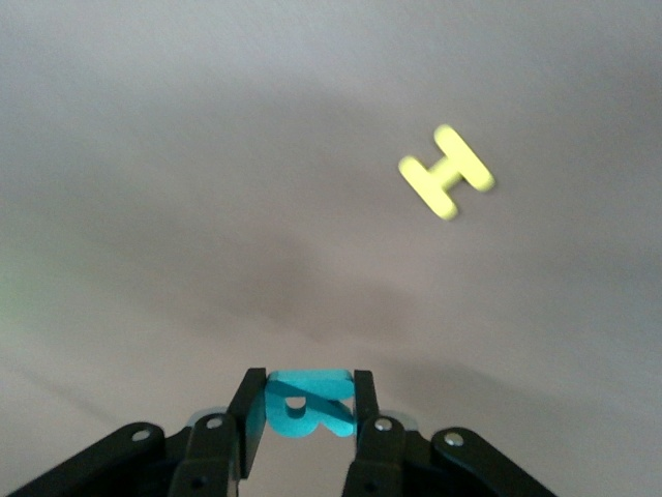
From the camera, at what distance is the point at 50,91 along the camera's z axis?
8.73 inches

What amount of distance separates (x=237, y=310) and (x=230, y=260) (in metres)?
0.031

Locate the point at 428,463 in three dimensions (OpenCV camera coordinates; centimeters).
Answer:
(2.5, 5.7, 10.7)

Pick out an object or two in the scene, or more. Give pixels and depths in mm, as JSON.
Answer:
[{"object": "teal letter", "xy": [311, 409], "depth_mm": 151}]

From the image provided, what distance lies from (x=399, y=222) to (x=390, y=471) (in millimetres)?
128

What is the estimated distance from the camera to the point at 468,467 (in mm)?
97

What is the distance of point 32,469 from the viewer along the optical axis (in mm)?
339

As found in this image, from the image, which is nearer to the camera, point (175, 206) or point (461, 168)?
point (461, 168)

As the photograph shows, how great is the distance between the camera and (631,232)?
175mm

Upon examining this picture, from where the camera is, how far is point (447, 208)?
184 millimetres

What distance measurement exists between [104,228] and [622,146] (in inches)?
10.73

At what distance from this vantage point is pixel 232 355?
9.81 inches

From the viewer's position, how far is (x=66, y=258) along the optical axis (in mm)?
257

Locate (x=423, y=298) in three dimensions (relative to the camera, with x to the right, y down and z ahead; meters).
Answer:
(0.046, 0.024, 0.208)

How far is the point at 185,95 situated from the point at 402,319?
0.162 metres

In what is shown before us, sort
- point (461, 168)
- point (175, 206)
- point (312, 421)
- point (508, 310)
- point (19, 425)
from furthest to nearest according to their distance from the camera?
1. point (19, 425)
2. point (175, 206)
3. point (508, 310)
4. point (461, 168)
5. point (312, 421)

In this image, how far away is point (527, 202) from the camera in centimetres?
18.2

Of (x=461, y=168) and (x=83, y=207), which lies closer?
(x=461, y=168)
